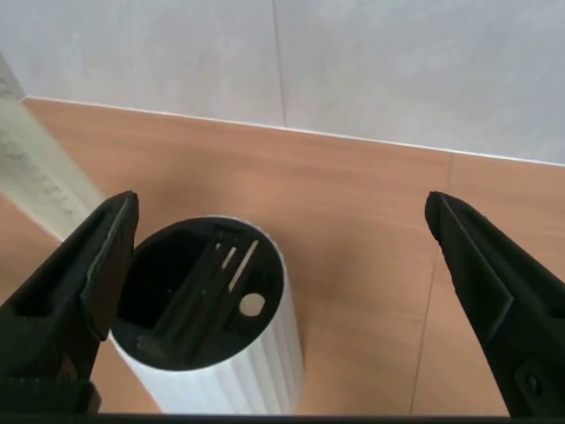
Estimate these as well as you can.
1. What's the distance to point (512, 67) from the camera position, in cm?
~57.1 cm
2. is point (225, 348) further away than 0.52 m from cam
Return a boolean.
False
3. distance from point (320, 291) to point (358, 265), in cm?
~6.8 cm
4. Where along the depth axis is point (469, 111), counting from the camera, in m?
~0.636 m
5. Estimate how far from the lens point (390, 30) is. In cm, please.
~59.1 cm
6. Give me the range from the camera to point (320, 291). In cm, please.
~52.4 cm
